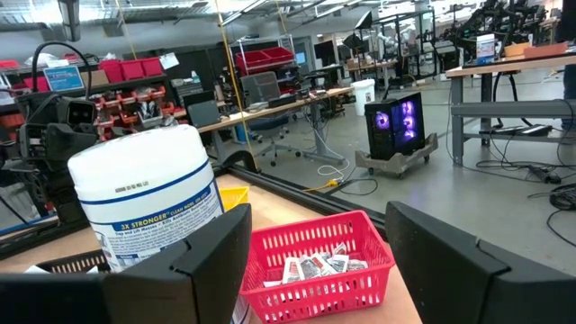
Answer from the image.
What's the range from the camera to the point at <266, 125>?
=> 2.687 meters
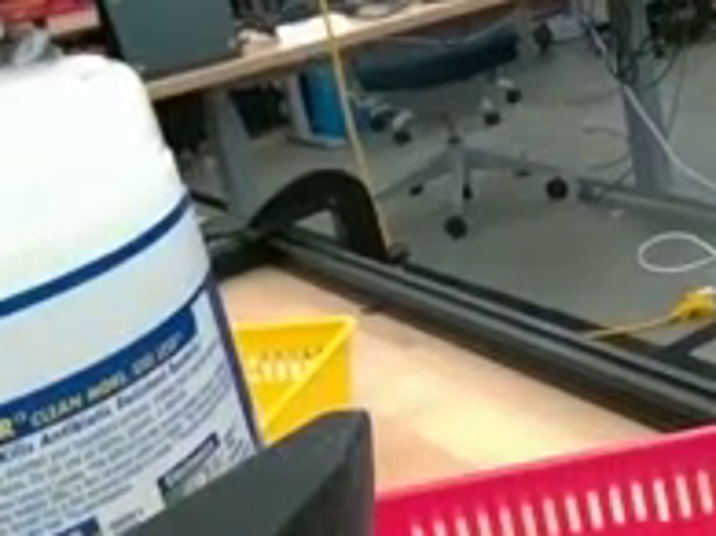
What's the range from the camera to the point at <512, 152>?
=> 3.587 meters
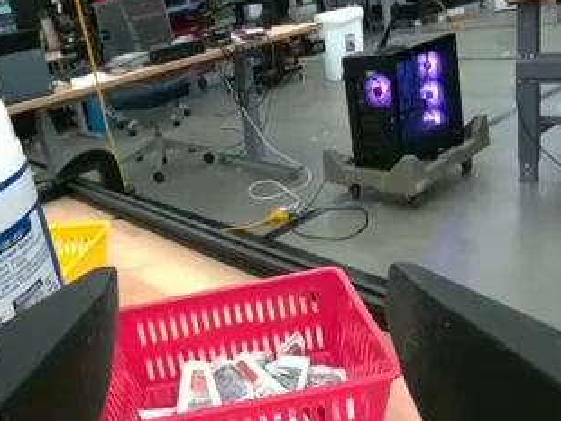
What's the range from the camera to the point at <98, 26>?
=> 2.736 meters
